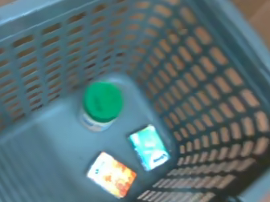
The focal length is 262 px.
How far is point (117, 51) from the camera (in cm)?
44.0
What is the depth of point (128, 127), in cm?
51.6
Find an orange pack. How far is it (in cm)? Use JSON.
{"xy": [111, 174], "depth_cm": 46.0}
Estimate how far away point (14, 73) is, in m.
0.329
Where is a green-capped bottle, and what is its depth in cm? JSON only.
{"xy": [101, 103], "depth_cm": 42.8}
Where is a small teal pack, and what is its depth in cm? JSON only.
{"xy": [148, 147], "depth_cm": 48.6}
